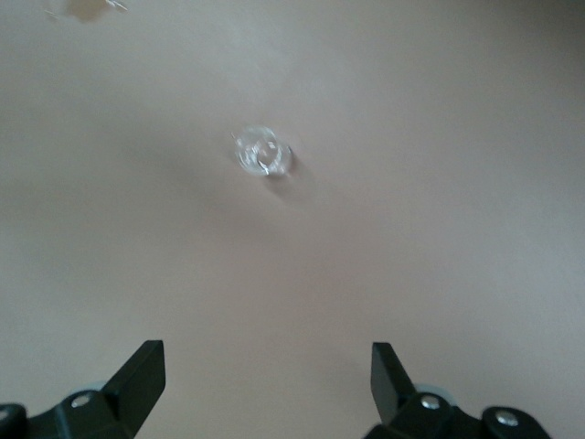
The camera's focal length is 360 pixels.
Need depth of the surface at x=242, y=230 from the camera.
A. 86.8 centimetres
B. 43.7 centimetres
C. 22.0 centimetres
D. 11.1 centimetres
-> B
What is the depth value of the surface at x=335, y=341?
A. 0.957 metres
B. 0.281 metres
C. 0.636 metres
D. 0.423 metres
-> D
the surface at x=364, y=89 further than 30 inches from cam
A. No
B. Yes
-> A
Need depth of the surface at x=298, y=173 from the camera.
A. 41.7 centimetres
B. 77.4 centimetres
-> A
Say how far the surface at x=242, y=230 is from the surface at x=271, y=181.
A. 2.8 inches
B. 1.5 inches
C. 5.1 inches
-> A
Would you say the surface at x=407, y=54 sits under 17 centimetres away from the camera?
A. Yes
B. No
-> B
